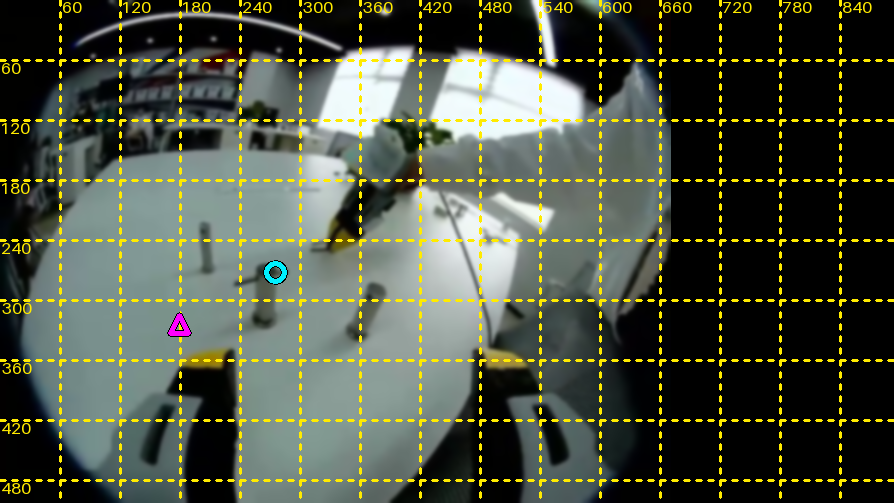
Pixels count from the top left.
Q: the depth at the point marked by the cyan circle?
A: about 181mm
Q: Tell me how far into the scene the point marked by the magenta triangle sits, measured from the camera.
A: about 164mm
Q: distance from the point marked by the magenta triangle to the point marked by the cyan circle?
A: about 118mm
